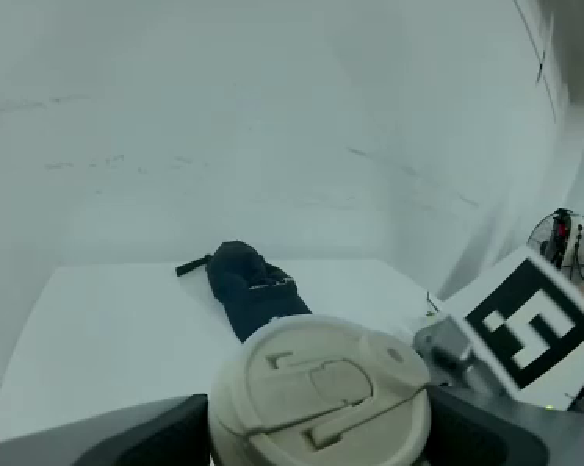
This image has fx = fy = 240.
closer to camera: the tan lid @ (320,410) or point (205,321)? Reply in plain English.
In the depth comparison of the tan lid @ (320,410) and point (205,321), the closer one is the tan lid @ (320,410).

How distant is the tan lid @ (320,410) from point (169,194)? Reply in plain English.
Taking depth into account, point (169,194) and the tan lid @ (320,410) are 49.0 centimeters apart.

Of point (259,260) and point (462,125), which lies nearer to the camera? Reply in plain English.
Between point (462,125) and point (259,260), the nearer to the camera turns out to be point (259,260).

Along the camera's optical axis, how much farther is point (442,293) than point (443,249)? Reply in plain English.
The extra depth of point (442,293) over point (443,249) is 14.4 centimeters.

what depth is point (169,194) at
Reply in plain English.
Measured from the camera, point (169,194) is 46.1 centimeters away.

Tell me the distance from the viewpoint to point (162,169). Reply in plain English.
Seen from the camera, point (162,169) lies at a depth of 44.1 centimeters.

